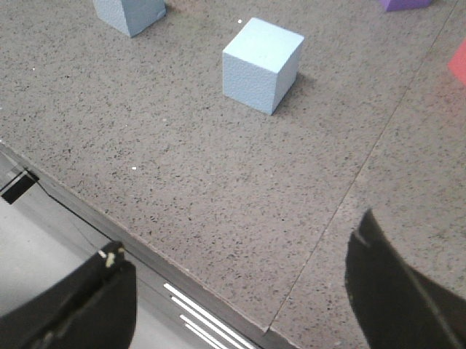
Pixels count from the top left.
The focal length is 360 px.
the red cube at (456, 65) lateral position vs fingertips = right by 0.25 m
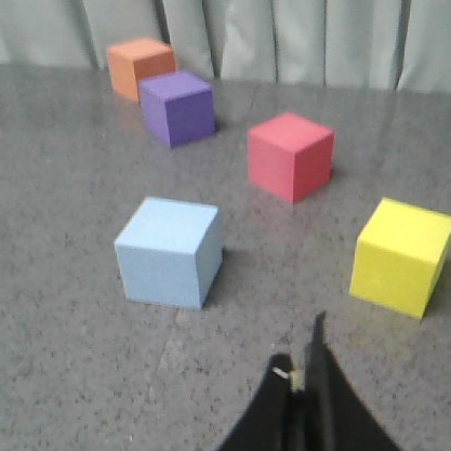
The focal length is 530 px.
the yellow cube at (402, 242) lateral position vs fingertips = right by 0.08 m
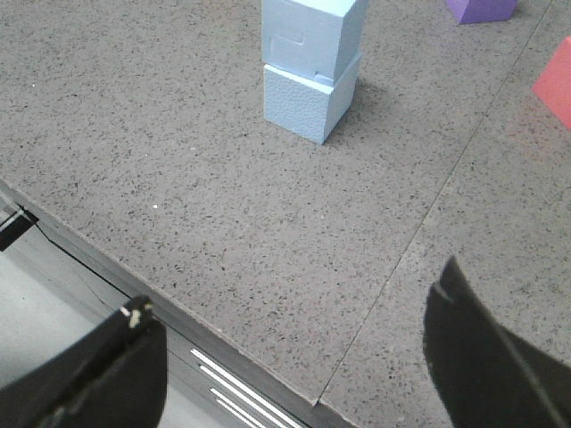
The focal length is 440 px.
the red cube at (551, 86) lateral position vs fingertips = right by 0.24 m
